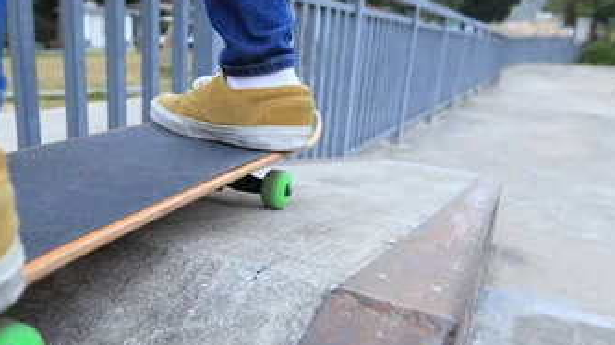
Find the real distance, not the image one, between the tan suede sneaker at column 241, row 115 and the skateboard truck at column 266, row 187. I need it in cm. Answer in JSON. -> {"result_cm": 11.8}
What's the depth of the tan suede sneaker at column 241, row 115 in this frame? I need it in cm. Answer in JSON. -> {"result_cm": 77.6}
